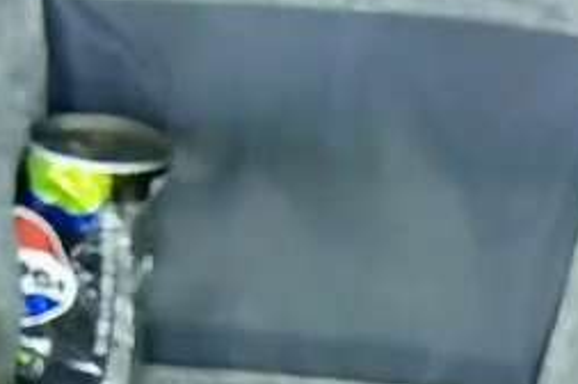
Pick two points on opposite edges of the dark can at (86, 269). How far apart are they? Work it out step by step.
True size ≈ 4.6 cm
Edges: (18, 259), (145, 278)
Apparent size = √((145 - 18)² + (278 - 259)²) = 128 px
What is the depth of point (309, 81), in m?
0.289
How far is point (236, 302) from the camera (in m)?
0.339
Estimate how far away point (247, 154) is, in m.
0.307
